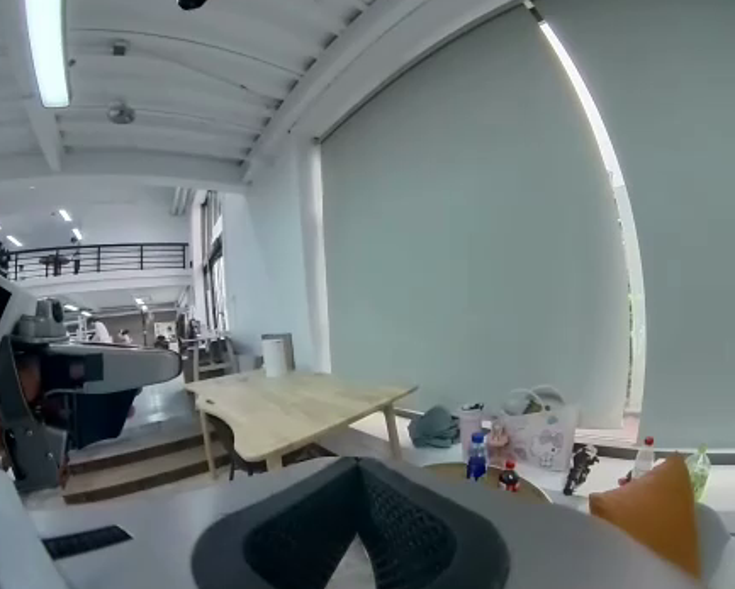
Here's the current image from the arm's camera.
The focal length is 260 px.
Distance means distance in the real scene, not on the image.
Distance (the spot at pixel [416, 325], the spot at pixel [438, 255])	39 cm
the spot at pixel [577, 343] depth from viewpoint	85 cm
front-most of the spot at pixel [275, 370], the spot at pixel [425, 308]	the spot at pixel [425, 308]
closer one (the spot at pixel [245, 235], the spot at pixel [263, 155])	the spot at pixel [263, 155]
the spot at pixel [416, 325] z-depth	141 cm
